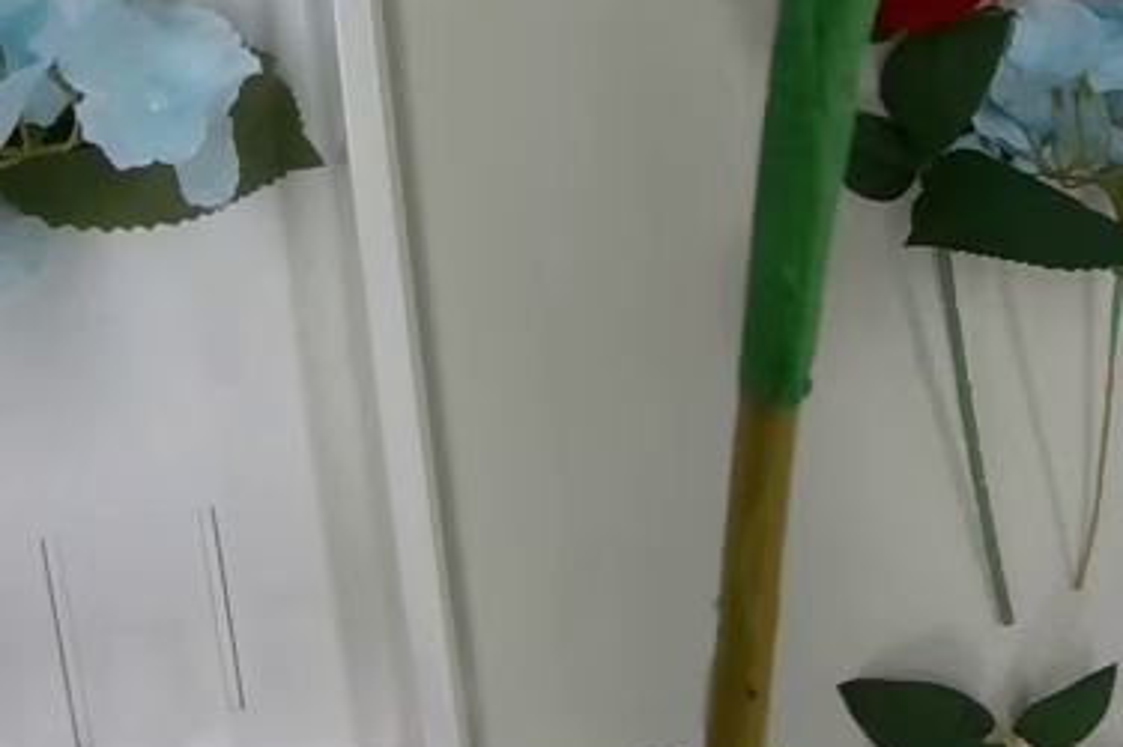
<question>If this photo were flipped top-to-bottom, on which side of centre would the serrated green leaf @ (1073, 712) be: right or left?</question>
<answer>right</answer>
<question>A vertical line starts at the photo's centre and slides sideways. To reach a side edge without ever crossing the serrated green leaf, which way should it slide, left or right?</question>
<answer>left</answer>
